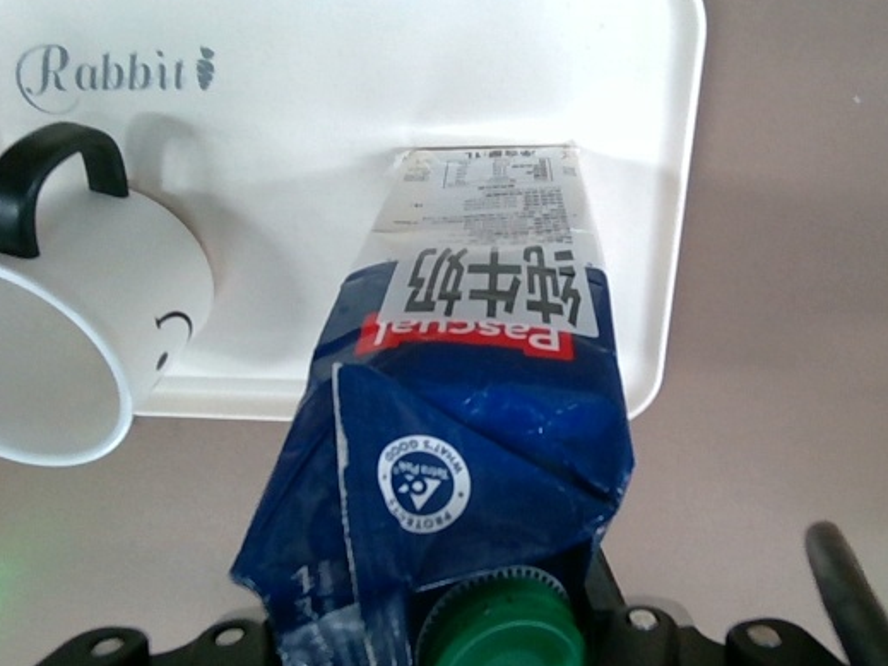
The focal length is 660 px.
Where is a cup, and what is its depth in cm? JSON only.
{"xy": [76, 317], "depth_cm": 22.5}
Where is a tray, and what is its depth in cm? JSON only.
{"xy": [262, 77], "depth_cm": 26.2}
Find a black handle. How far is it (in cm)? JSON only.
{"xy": [19, 172], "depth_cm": 21.8}
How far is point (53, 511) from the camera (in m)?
0.418
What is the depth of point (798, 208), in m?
0.280
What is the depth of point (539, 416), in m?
0.122
